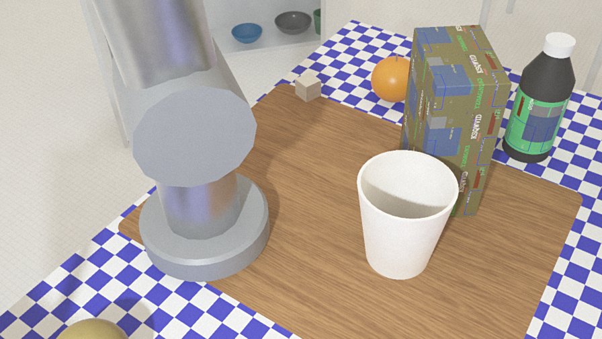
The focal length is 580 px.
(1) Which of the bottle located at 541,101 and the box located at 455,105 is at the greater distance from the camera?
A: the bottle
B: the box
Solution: A
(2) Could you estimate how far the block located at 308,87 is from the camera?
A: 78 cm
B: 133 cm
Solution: A
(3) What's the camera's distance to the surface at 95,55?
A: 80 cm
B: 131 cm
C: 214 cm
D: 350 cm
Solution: C
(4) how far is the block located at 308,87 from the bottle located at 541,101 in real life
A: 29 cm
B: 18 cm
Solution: A
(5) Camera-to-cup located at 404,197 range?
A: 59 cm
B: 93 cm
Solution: A
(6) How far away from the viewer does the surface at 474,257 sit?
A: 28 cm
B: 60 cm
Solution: B
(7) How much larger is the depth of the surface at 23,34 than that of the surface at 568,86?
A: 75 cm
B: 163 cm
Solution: B
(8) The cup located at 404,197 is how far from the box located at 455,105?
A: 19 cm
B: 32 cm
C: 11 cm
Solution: C
